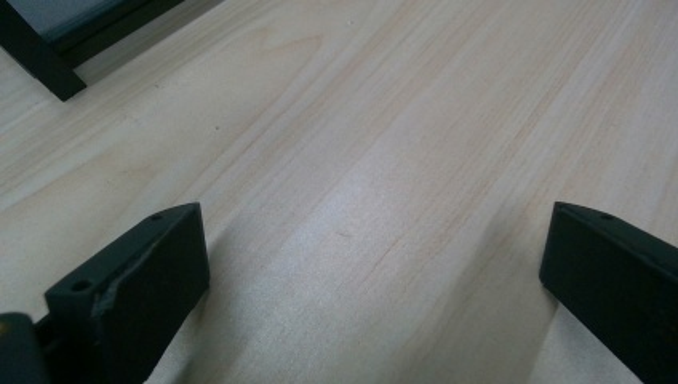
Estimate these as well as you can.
Estimate depth: the spot at pixel (347, 77). Use inches. The depth is 6.4 inches.
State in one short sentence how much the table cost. The photo can't show what the table cost, so I can't tell.
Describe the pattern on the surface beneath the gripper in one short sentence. It has pale, streaky wood grain running diagonally.
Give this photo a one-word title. Woodgrain
Give me the range from the camera to the bare wooden table at (384, 144). Use inches. Maybe 5.6 inches.
